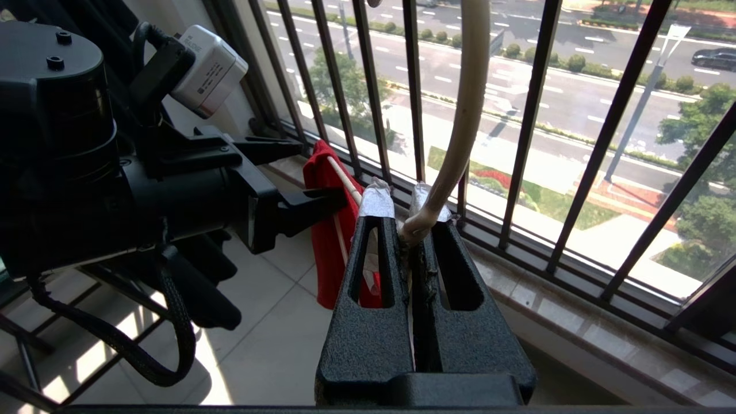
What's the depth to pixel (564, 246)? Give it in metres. About 0.820 m
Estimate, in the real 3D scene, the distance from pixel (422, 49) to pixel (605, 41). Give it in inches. About 13.6 in
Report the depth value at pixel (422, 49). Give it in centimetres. About 77.6 cm
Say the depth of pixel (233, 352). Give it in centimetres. About 129.6 cm
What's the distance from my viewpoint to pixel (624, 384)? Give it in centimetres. About 86.0 cm
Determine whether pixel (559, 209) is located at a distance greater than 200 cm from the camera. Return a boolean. False
